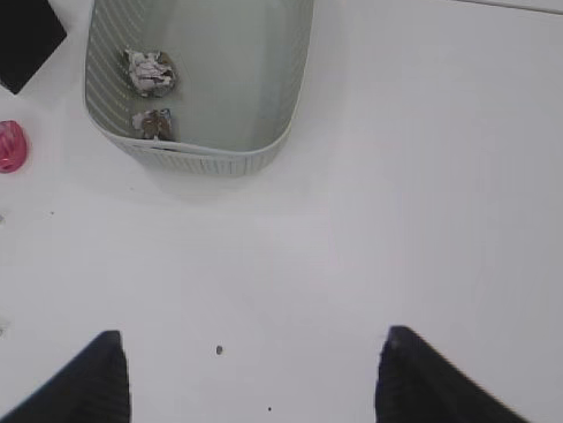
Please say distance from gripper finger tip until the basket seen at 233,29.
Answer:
43.0 centimetres
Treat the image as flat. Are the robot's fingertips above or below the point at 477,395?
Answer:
above
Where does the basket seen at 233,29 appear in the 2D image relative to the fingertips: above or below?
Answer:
above
